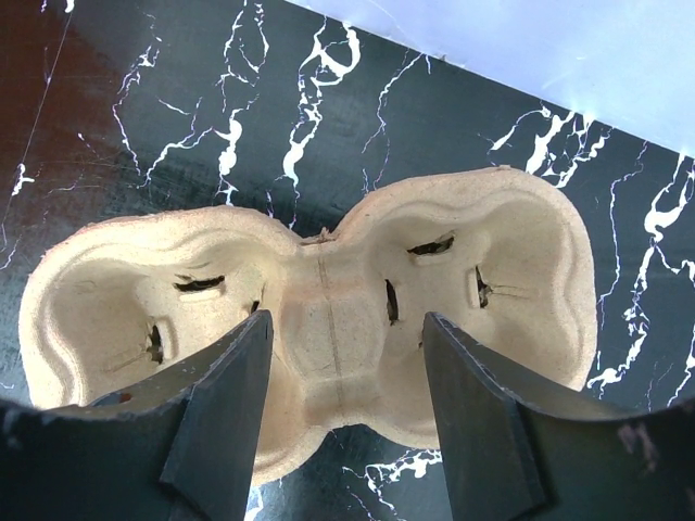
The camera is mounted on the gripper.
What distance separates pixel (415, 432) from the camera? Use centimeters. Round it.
Maybe 16 cm.

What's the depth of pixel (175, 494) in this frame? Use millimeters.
About 69 mm.

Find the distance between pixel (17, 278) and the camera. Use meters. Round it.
0.21 m, roughly.

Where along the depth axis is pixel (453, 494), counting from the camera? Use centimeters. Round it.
Somewhere near 11 cm.

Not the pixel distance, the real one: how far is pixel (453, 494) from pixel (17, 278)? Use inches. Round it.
About 9 in, straight-line.

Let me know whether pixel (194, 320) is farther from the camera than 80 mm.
yes

